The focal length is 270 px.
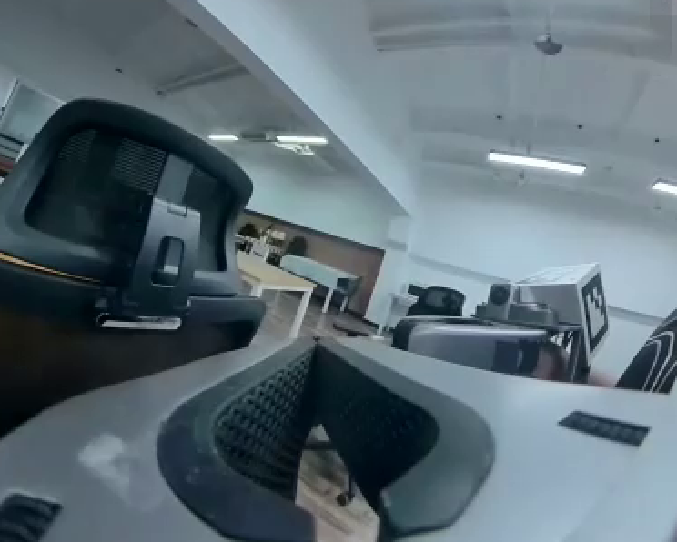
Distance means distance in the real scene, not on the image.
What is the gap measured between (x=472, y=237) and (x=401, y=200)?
136.1 centimetres

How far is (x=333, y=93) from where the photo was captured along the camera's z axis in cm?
211.8

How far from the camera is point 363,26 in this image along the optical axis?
2.10m

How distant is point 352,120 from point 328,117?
0.44 m

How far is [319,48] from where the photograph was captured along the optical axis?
180.9 cm

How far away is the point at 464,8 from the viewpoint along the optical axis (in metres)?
1.71

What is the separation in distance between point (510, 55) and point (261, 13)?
247.0 centimetres

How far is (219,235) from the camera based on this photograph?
39.8 cm

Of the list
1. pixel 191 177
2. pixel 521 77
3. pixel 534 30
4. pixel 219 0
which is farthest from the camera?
pixel 521 77

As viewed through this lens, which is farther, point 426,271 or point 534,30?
point 426,271

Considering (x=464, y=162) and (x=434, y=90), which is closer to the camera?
(x=434, y=90)

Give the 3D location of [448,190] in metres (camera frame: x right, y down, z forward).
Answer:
(1.935, -1.335, 4.493)

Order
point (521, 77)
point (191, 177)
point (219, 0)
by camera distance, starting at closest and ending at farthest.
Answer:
point (191, 177), point (219, 0), point (521, 77)

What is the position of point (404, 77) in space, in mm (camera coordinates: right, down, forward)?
(892, -2341, 2819)

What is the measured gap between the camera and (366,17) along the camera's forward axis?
2.08m

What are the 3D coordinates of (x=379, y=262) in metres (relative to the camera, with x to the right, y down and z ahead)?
(0.762, -0.143, 5.161)

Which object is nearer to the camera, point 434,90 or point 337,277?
point 434,90

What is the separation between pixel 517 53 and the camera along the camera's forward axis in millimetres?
1954

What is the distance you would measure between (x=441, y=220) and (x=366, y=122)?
96.89 inches

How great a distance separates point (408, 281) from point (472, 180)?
2030mm

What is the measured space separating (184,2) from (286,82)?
0.88m

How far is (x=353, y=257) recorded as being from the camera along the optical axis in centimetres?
536.2

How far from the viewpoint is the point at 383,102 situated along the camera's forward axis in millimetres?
2927
